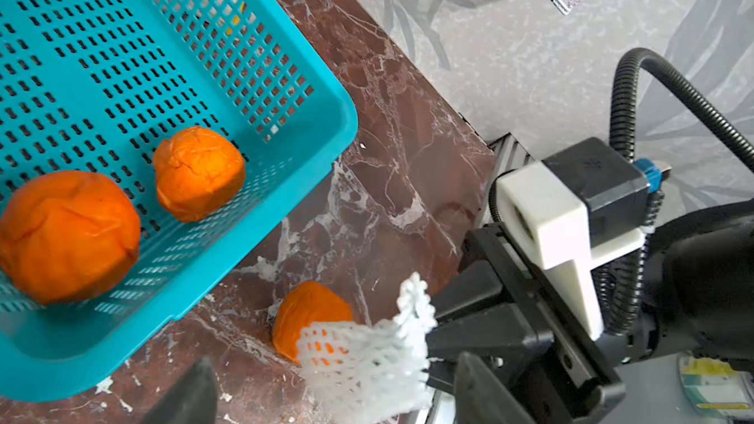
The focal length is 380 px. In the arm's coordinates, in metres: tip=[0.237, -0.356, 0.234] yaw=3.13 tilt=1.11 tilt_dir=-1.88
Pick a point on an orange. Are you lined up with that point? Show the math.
Orange: at (68, 228)
Where the gripper would land if lowered straight down: (170, 400)
Gap right in the picture ≈ -0.081 m
Gap up in the picture ≈ 0.073 m
Picture right, in the arm's axes = (cos(yaw), sin(yaw)) = (cos(3.13), sin(3.13)) = (-1.000, 0.012)
Picture up, in the arm's axes = (-sin(yaw), cos(yaw)) = (-0.012, -1.000)
Move = gap right × picture right + gap up × picture up = -0.081 × (-1.000, 0.012) + 0.073 × (-0.012, -1.000) = (0.080, -0.074) m
Goal = tip + move = (0.237, -0.356) + (0.080, -0.074) = (0.317, -0.430) m
Length of the move = √(0.080² + (-0.074)²) = 0.109 m
Lined up (within 0.02 m)? 0.109 ≥ 0.02, so no
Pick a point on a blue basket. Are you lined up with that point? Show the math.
Blue basket: at (39, 17)
Where the gripper would land if lowered straight down: (170, 400)
Gap right in the picture ≈ -0.159 m
Gap up in the picture ≈ 0.249 m
Picture right, in the arm's axes = (cos(yaw), sin(yaw)) = (cos(3.13), sin(3.13)) = (-1.000, 0.012)
Picture up, in the arm's axes = (-sin(yaw), cos(yaw)) = (-0.012, -1.000)
Move = gap right × picture right + gap up × picture up = -0.159 × (-1.000, 0.012) + 0.249 × (-0.012, -1.000) = (0.156, -0.251) m
Goal = tip + move = (0.237, -0.356) + (0.156, -0.251) = (0.393, -0.607) m
Length of the move = √(0.156² + (-0.251)²) = 0.296 m
Lined up (within 0.02 m)? 0.296 ≥ 0.02, so no
